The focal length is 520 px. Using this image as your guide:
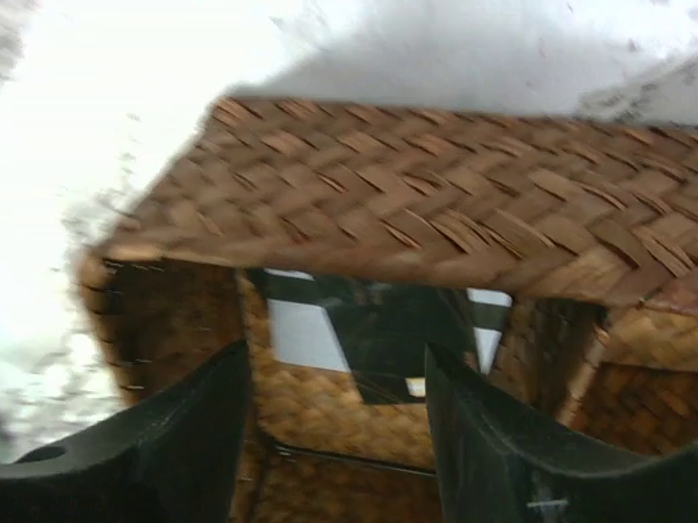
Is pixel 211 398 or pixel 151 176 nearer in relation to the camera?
pixel 211 398

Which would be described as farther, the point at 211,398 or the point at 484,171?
the point at 484,171

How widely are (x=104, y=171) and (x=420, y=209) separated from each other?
0.423ft

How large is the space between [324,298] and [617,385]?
0.117 meters

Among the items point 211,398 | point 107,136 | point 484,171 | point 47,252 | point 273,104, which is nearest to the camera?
point 211,398

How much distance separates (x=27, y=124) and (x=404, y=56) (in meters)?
0.133

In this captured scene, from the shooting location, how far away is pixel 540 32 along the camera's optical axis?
13.7cm

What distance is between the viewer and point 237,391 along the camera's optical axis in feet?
0.424

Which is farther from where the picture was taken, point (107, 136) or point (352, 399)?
point (352, 399)

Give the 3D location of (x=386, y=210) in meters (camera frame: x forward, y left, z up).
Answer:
(0.118, -0.009, 0.011)

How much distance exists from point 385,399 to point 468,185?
0.133m

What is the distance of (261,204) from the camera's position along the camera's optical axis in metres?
0.123

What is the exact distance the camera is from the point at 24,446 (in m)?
0.337

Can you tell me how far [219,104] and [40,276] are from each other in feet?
0.427

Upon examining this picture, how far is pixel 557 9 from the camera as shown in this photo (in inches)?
5.26

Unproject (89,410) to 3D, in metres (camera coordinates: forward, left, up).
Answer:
(0.294, 0.148, -0.085)

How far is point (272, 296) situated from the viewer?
0.204 metres

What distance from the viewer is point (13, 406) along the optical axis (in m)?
0.307

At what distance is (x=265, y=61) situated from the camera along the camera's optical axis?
0.156 meters

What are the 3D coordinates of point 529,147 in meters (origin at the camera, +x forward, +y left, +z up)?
(0.137, -0.047, 0.030)

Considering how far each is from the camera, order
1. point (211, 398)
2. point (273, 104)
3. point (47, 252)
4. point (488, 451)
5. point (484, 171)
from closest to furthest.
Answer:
point (488, 451), point (211, 398), point (484, 171), point (273, 104), point (47, 252)

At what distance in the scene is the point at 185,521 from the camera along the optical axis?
0.090 metres
